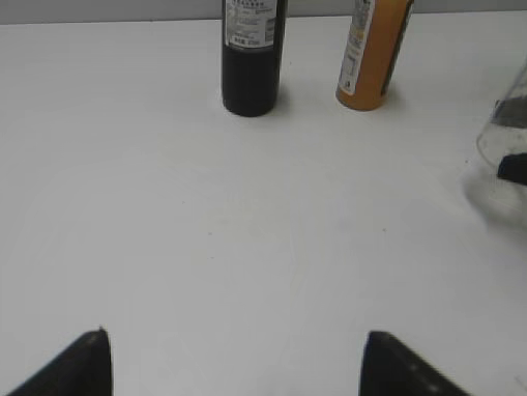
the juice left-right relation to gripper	Right.
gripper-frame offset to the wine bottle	Right: 2.0 centimeters, up: 6.5 centimeters, forward: 39.4 centimeters.
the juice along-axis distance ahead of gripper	40.7 centimeters.
